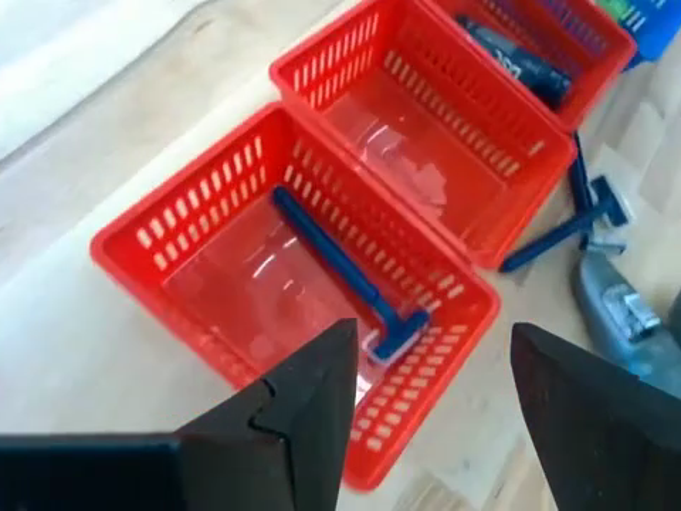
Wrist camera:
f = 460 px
### how much distance between gripper fingers and the blue razor at (348, 277)
(Unit: cm) Just the number.
16.5

### Is the red baskets at (291, 277) beyond where the jaws end up after a 10 cm advance along their pointing direction?
Yes

### Is the closest approach of the TCP's axis to the red baskets at (291, 277) within 3 cm?
No

